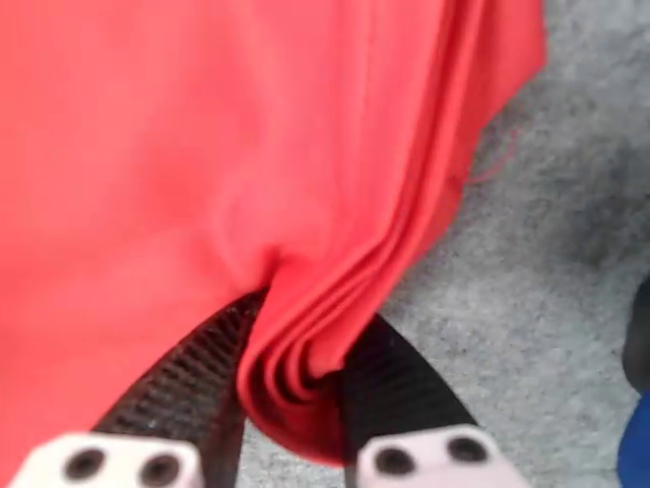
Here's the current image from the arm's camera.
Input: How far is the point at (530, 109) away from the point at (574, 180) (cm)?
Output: 2 cm
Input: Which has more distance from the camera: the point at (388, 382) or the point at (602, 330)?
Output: the point at (602, 330)
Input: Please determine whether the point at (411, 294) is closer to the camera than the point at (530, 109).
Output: nope
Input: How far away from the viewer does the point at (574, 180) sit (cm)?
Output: 10 cm
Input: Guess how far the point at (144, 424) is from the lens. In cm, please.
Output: 8 cm
